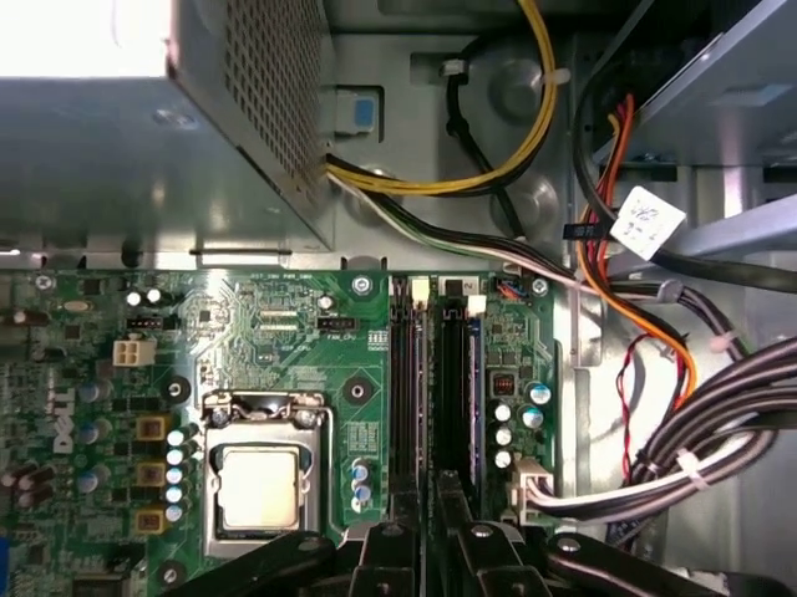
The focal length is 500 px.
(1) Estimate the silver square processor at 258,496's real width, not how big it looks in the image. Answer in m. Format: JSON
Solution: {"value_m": 0.031}
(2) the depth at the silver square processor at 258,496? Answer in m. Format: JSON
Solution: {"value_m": 0.193}
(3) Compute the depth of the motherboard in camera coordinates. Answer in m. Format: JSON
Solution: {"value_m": 0.199}
